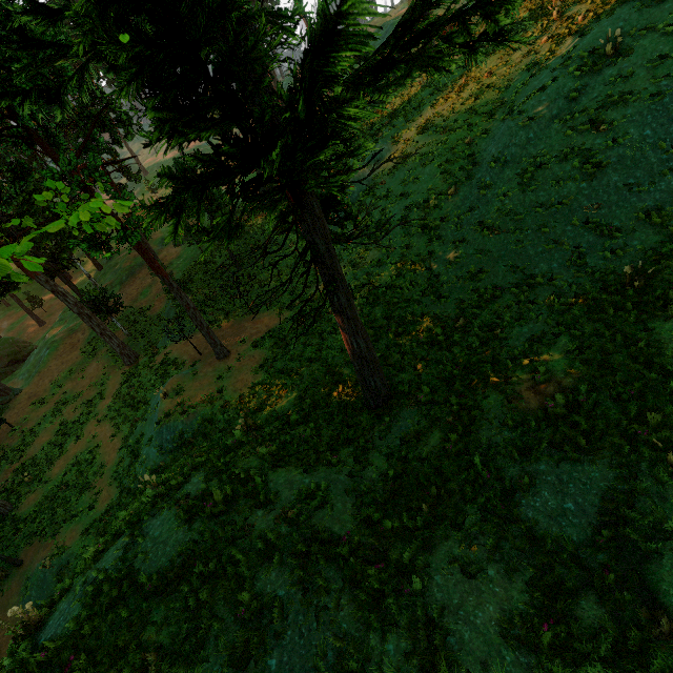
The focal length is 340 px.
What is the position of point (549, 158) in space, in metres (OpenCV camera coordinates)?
(8.16, -6.83, 12.90)

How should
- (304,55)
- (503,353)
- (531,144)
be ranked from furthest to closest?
(531,144), (503,353), (304,55)

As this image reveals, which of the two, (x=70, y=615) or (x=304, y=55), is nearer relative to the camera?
(x=304, y=55)

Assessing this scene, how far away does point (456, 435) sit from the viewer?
917cm

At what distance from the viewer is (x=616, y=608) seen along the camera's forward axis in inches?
198

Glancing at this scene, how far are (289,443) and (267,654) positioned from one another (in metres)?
6.04

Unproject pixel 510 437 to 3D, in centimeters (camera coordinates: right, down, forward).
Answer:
(430, 251, 831)

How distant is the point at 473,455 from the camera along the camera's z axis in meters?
8.51

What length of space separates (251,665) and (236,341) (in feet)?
60.1

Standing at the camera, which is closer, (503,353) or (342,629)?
(342,629)

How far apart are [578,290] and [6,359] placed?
169 feet

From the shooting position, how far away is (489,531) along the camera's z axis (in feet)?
21.6

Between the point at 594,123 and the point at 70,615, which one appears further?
the point at 594,123

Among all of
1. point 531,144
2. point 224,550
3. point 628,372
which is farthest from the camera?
point 531,144

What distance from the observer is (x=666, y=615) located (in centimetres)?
480

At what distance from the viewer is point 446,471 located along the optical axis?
8453 mm

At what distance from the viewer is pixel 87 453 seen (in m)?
21.8

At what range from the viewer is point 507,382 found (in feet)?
31.7

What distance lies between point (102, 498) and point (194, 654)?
17.2m

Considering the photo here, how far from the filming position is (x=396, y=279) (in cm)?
1634

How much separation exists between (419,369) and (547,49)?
1680cm

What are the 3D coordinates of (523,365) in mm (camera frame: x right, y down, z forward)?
(5469, 847, 9859)

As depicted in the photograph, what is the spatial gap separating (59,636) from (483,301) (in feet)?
47.5
